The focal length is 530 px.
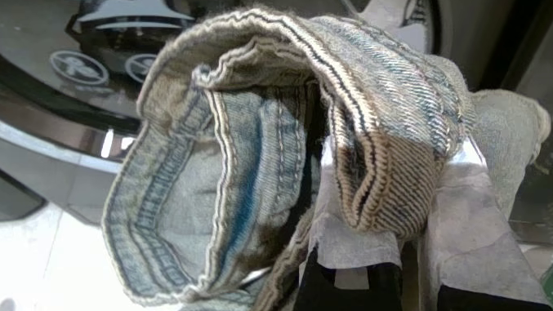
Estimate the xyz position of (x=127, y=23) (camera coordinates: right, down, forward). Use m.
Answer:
(-0.127, -0.116, 0.485)

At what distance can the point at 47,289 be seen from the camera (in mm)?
1049

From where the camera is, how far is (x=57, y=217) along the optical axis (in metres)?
1.103

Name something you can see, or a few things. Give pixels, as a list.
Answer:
- denim clothes (287, 118)

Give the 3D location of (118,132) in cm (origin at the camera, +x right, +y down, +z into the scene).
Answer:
(-18.9, -2.9, 68.6)

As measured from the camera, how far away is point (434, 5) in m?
0.425

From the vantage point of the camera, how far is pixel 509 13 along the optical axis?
46.5 cm

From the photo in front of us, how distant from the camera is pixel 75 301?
1.034m

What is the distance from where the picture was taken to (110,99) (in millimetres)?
605

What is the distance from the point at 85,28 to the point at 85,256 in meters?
0.669

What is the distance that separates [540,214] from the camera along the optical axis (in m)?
0.798

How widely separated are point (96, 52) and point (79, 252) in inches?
25.28

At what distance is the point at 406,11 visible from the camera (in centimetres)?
43.3
